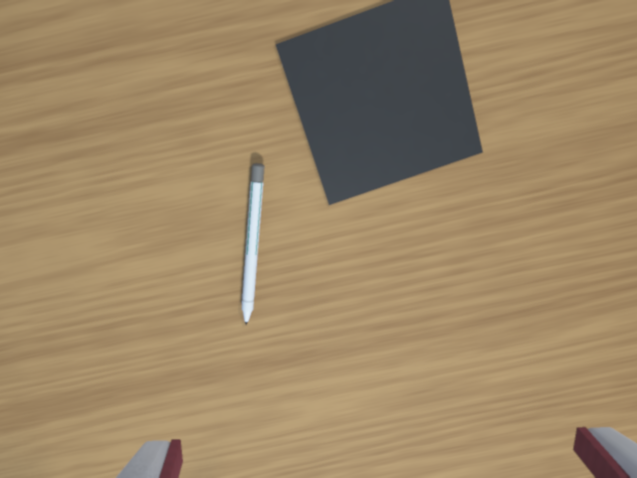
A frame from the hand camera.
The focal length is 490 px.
From the jaws, how far left or right is the tile?
A) right: 4.1 centimetres
B) left: 4.1 centimetres
Answer: A
what correction lines the end effector up with the spot at x=31, y=212? horizontal and vertical
A) left: 19.7 centimetres and up: 0.2 centimetres
B) right: 19.7 centimetres and up: 0.2 centimetres
Answer: A
Should the end effector go left or right so it's aligned with the pen?
A) left
B) right
Answer: A
How much further along its pointing direction must the tool tip go to reach the level of the spot at x=31, y=212?
A) 11.8 centimetres
B) 45.3 centimetres
C) 23.1 centimetres
D) 89.0 centimetres
Answer: C
wrist camera vertical offset from the tool axis to the tile
A) down: 7.9 centimetres
B) up: 7.9 centimetres
Answer: B
Does the spot at x=122, y=277 lie left or right of the jaws?
A) left
B) right
Answer: A
